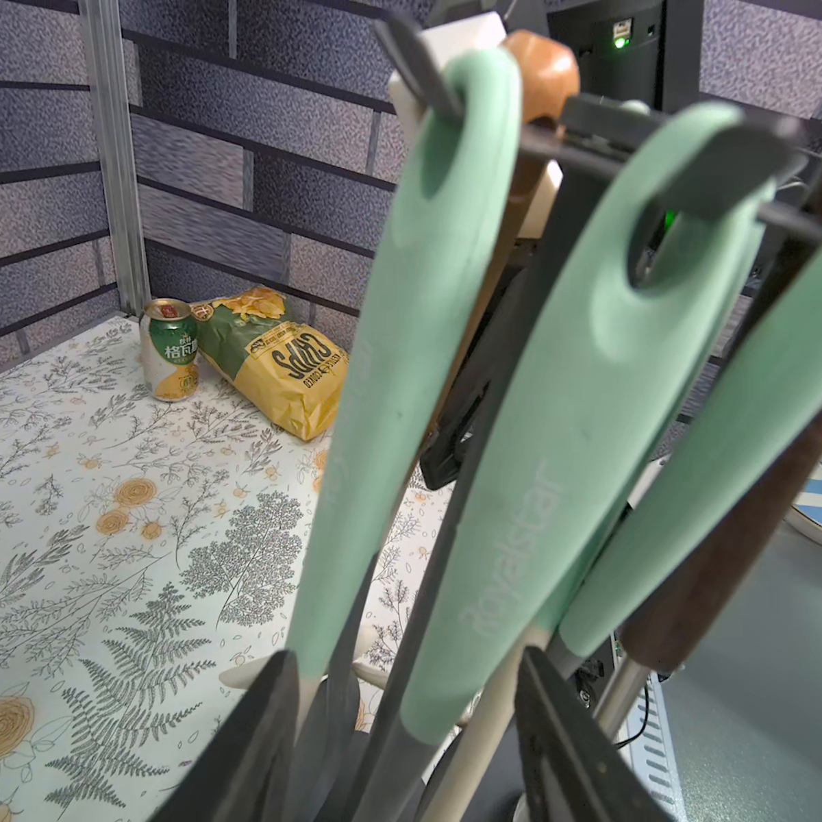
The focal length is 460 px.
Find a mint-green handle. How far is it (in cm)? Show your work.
Location: (395, 401)
Edges: (352, 347), (446, 377)
Apparent size = √((446 - 352)² + (377 - 347)²) = 99 px
True size ≈ 1.6 cm
Distance = focal length × true size / apparent size = 460 × 1.6 / 99 = 7.4 cm
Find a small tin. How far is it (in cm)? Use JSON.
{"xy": [167, 318], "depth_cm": 56.8}
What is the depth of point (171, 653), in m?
0.381
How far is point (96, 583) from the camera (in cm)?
41.2
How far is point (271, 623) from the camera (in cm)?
41.7
